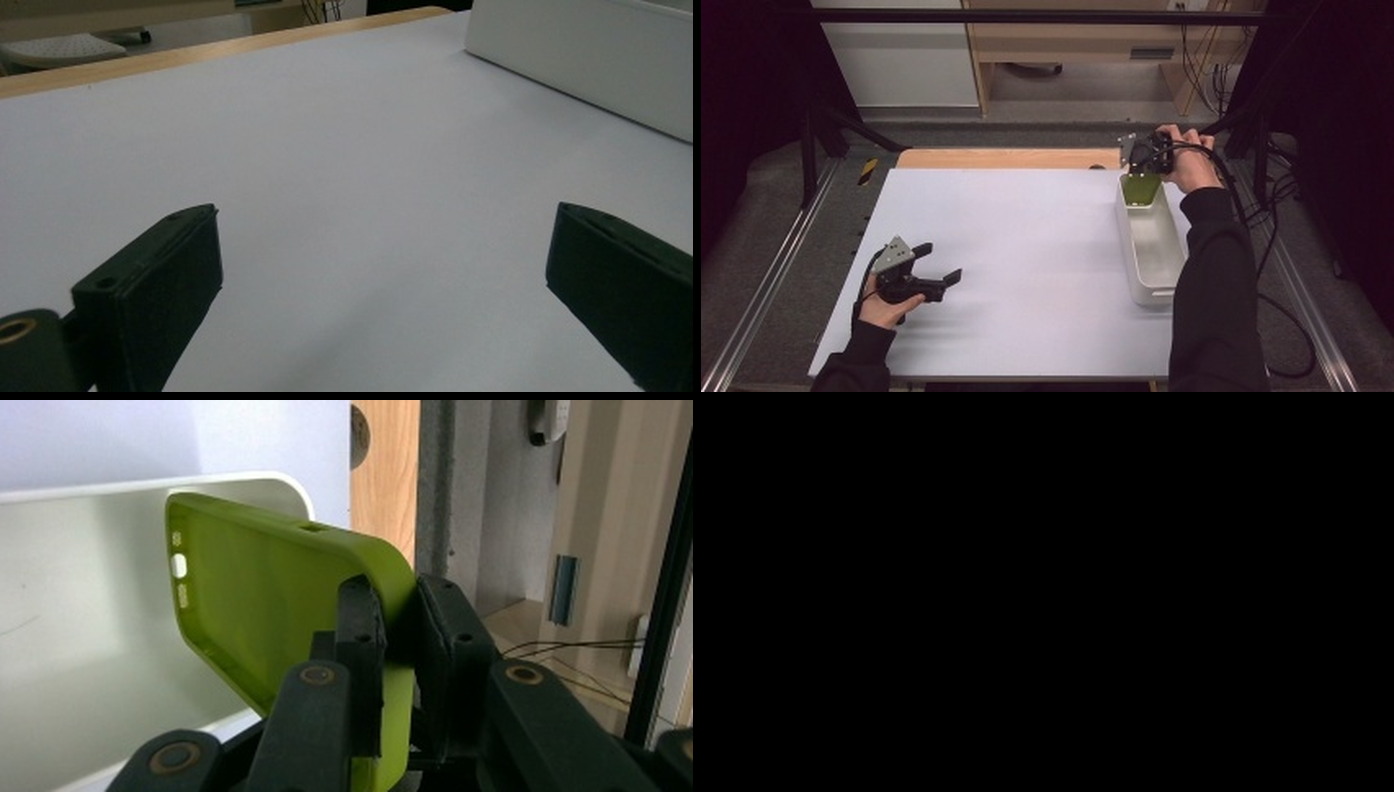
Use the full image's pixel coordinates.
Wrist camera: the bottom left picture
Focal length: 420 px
Input: Less than 0.25 meters between the lens and the point at (41, 424)?
Output: Yep
Input: Depth to the point at (259, 452), please.
Output: 0.252 meters
Input: Tell me the distance between the camera and the point at (139, 575).
Output: 0.223 meters
Input: Can you tell how far the point at (382, 487) is from the camera?
Output: 0.353 meters
